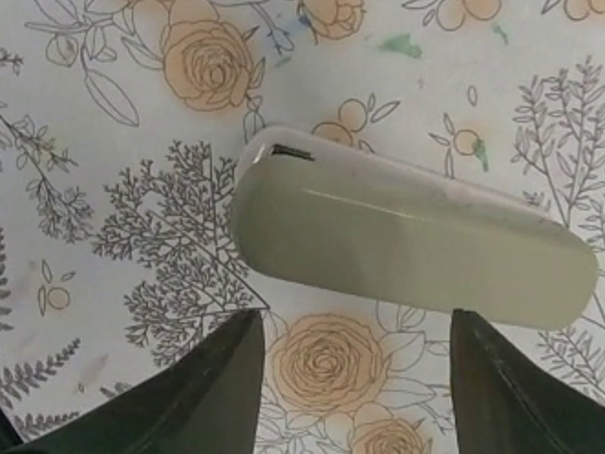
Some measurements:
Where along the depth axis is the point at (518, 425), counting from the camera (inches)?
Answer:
3
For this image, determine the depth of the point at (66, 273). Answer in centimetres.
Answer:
24
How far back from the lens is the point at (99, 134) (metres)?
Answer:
0.22
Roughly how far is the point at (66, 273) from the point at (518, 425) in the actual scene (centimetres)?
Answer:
18
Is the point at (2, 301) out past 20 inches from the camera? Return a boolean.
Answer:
false
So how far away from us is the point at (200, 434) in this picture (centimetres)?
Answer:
9
